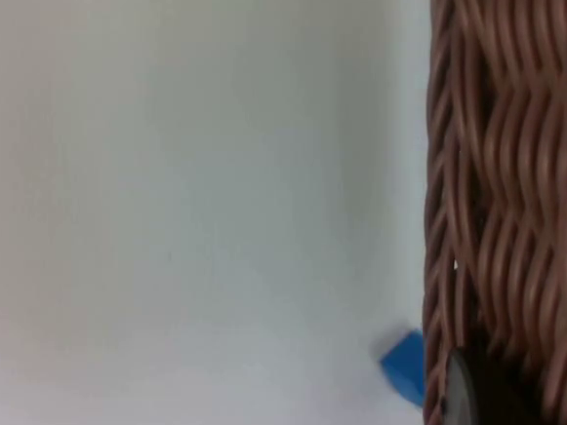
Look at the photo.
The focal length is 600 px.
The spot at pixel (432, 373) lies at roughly 113 mm from the camera.
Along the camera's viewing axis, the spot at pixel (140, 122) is 255 mm out.
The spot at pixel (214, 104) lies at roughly 270 mm from the camera.
